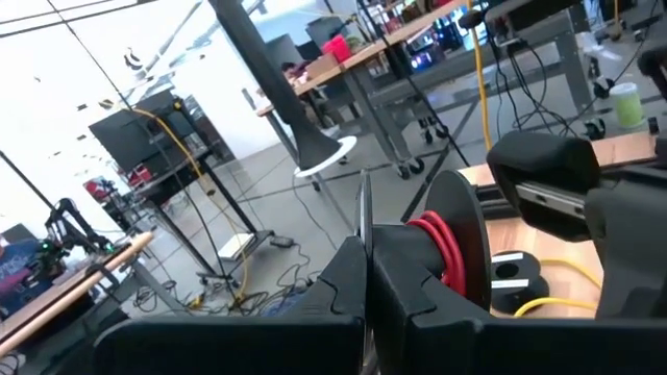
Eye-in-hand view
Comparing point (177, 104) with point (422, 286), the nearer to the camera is point (422, 286).
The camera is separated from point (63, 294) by 5.7 feet.
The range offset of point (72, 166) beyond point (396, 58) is 4.8 feet.
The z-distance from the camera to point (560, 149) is 0.5 feet.
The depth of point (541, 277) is 1.2 feet.
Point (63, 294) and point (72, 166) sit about 9.8 feet from each other.
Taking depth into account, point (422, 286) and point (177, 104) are 8.4 feet apart.
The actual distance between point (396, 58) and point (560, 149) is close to 8.6 feet.
